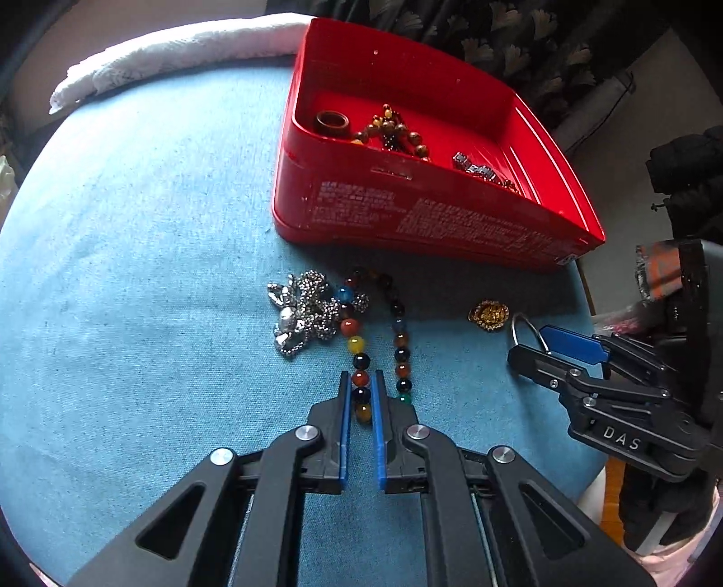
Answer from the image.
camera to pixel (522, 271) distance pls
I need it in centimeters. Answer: 19.8 cm.
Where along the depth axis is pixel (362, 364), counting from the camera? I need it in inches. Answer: 5.1 in.
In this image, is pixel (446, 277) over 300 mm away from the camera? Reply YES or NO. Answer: NO.
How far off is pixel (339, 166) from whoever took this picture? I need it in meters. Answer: 0.093 m.
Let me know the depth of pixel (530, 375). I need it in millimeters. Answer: 141 mm.
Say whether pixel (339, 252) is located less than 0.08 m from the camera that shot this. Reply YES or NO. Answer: NO.
